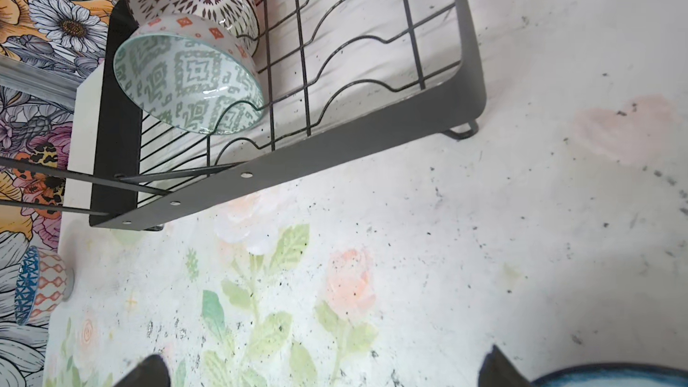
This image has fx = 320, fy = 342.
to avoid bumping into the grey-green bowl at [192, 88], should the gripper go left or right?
Right
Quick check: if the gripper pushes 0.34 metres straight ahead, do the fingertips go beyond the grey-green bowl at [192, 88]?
Yes
